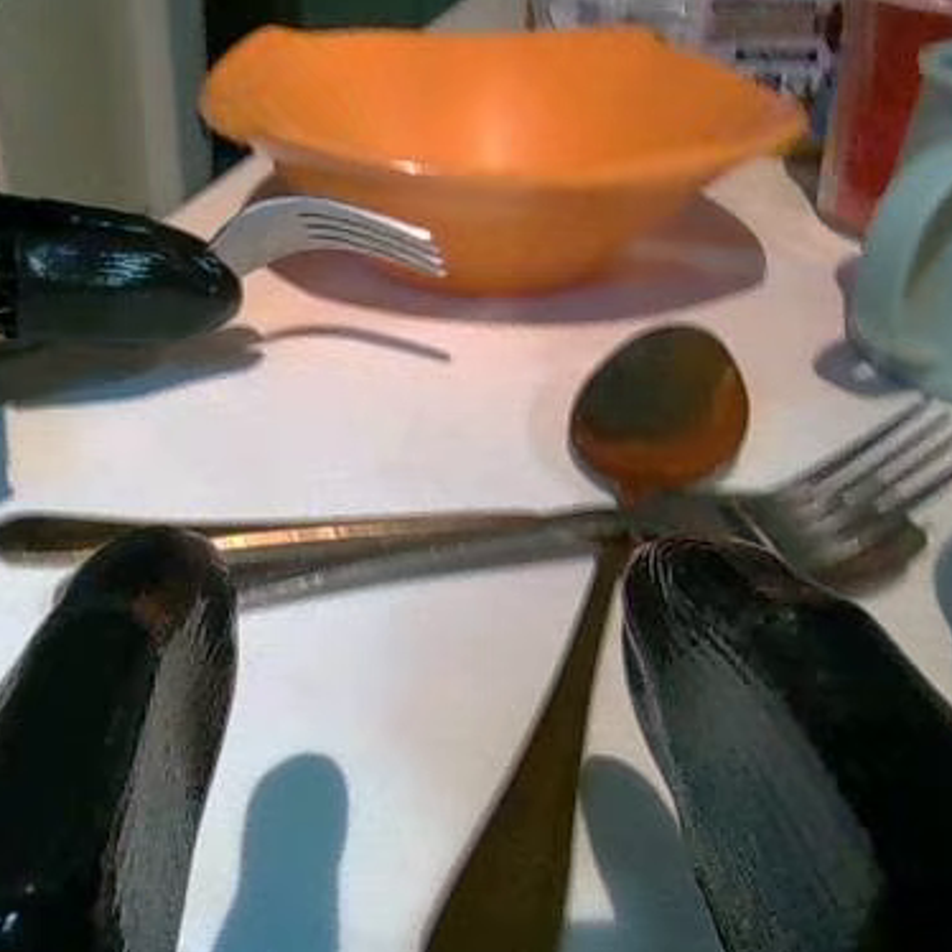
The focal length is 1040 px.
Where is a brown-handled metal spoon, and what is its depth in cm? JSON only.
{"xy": [594, 589], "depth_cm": 20.2}
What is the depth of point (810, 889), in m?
0.07
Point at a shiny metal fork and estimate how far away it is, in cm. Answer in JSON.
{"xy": [327, 230], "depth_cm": 26.8}
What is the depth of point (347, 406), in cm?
26.8
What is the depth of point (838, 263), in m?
0.35
